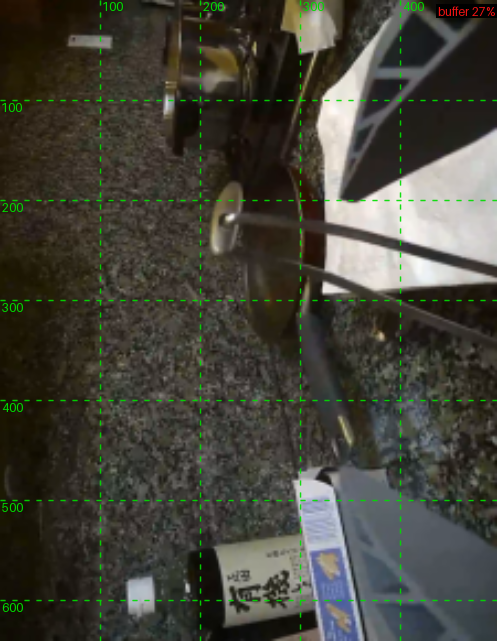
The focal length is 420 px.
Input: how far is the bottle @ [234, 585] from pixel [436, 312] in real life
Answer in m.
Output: 0.261
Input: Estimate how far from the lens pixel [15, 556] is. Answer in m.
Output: 0.376
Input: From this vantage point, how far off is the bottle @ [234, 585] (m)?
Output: 0.313
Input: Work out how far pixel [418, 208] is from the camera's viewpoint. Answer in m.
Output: 0.220
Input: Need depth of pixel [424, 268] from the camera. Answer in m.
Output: 0.214
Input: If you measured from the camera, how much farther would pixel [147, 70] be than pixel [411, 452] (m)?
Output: 0.663
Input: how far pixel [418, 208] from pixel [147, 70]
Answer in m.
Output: 0.975
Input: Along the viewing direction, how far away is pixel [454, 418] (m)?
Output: 0.253
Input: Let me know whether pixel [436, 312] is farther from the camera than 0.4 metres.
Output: No.
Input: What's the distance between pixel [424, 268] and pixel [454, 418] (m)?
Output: 0.103
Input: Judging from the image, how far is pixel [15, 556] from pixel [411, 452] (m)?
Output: 0.394
